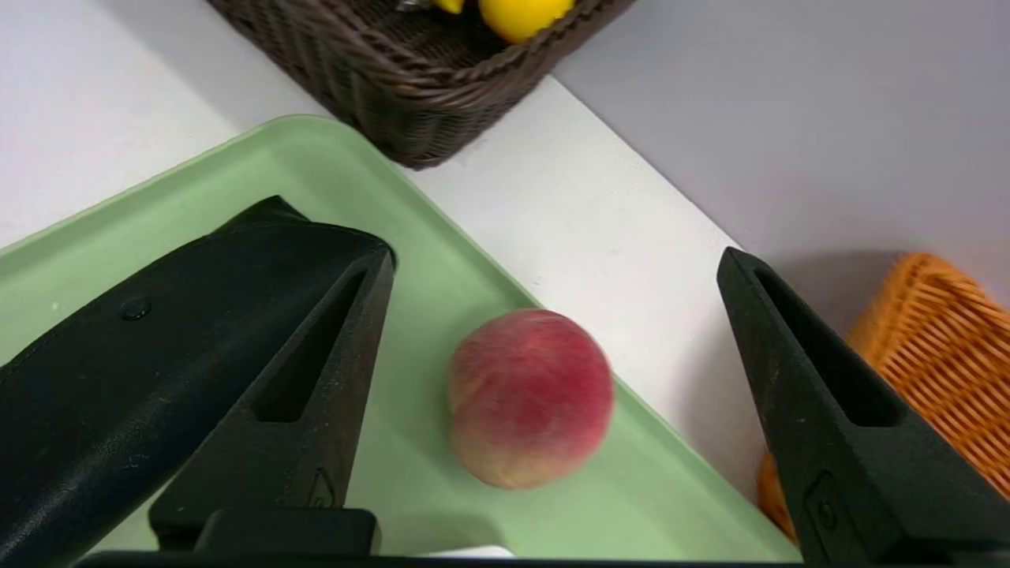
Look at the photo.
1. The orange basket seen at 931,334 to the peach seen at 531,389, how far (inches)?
10.7
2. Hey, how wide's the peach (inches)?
2.5
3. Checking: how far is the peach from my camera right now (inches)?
7.3
